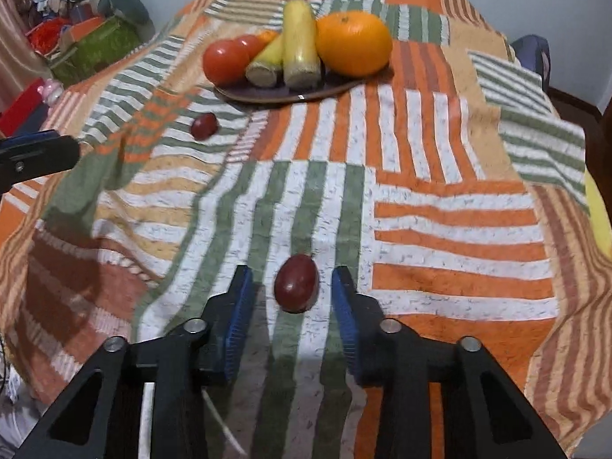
Q: Would the large orange at (354,42) have a bigger row number than the small dark red fruit at (296,284) in an image array where row 0 is the top?
A: no
Q: If a cursor that belongs on the large orange at (354,42) sat on the tomato at (225,61) instead, which way would it be off, left or right?
A: left
Q: To grab the tomato at (225,61) from the side while staying clear of the large orange at (354,42), approach from its right or left side, camera's view?
A: left
Q: If a robot cleared objects in order of distance from the camera, nearest first, would the small dark red fruit at (296,284) be cleared before the large orange at (354,42)?
A: yes
Q: Suppose a lens blur is added that grows stronger with distance from the camera. Which of the large orange at (354,42) or the small dark red fruit at (296,284) would be less blurred?
A: the small dark red fruit
